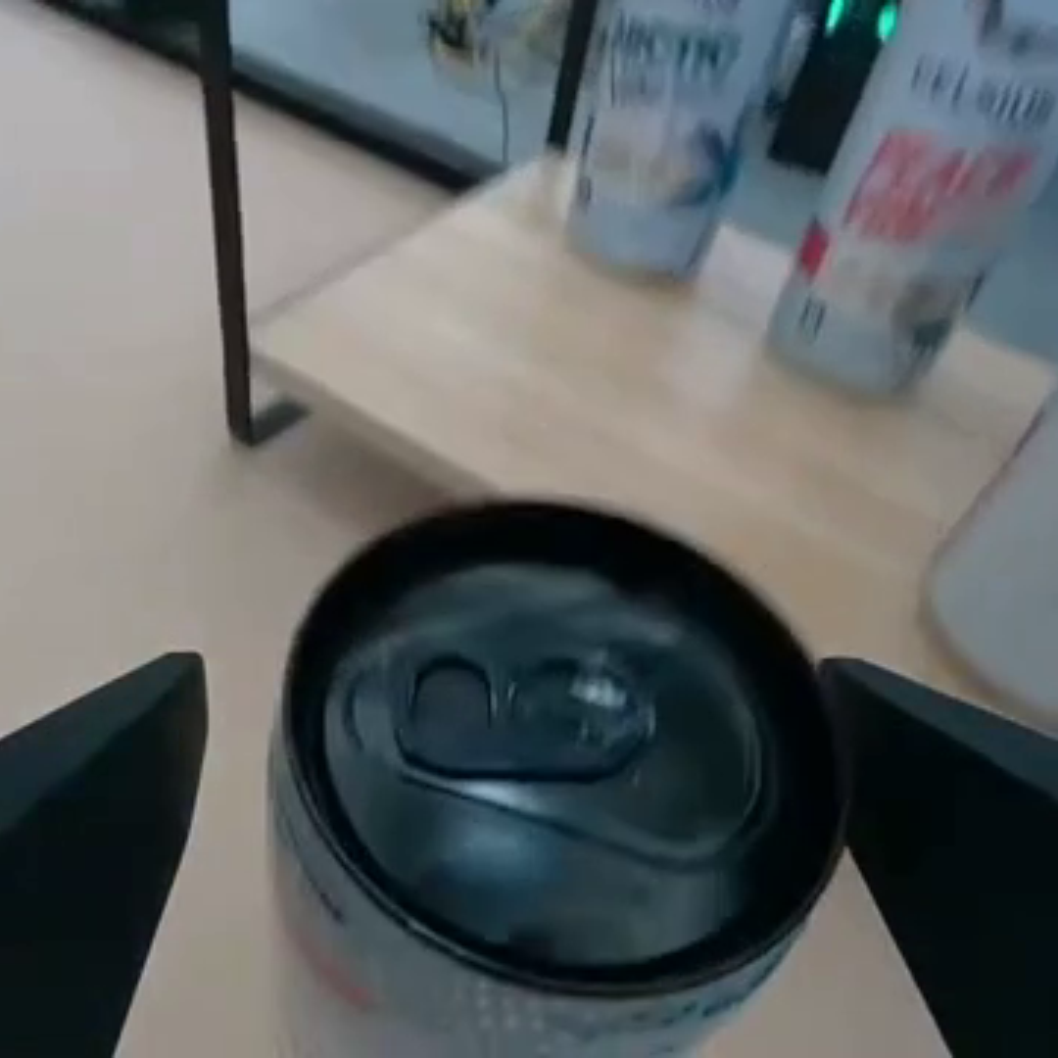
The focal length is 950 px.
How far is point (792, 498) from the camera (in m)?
0.28
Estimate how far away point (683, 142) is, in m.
0.31
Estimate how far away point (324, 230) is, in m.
0.47
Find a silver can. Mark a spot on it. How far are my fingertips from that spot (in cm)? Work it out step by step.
Where the fingertips would meet: pixel (512, 694), depth ≈ 10.9 cm
Silver can: pixel (692, 48), depth ≈ 28.8 cm
Forward = object depth - fingertip depth = 28.8 - 10.9 = 17.9 cm
Right of the fingertips ≈ 7.3 cm
Down from the fingertips ≈ -16.6 cm
Straight-line distance = √(forward² + right² + down²) = √(17.9² + 7.3² + (-16.6)²) = 25.5 cm
